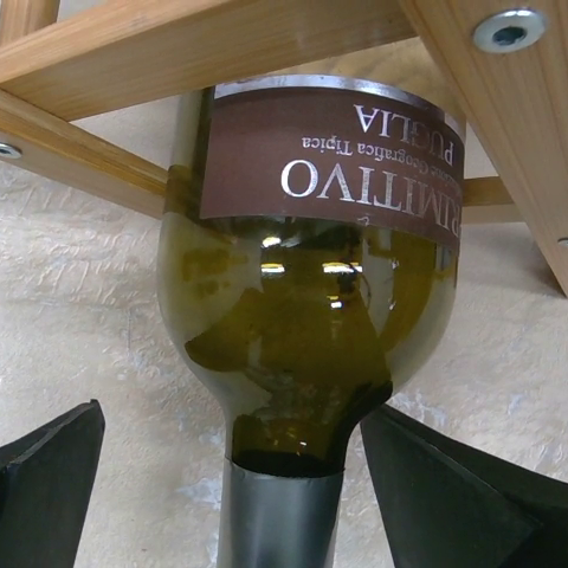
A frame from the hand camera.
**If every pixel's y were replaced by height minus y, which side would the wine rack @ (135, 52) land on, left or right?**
left

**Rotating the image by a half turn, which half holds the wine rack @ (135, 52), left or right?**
right

